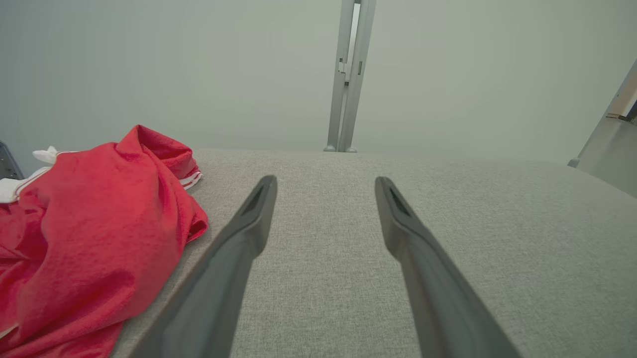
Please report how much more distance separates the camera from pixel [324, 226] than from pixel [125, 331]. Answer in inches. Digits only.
4.1
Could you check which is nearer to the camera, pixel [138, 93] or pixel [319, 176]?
pixel [319, 176]
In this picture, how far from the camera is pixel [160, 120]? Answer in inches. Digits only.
27.4
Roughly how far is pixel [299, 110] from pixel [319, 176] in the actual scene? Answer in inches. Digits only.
16.1
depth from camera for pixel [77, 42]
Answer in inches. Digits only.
22.6
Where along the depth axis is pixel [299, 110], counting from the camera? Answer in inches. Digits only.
28.6
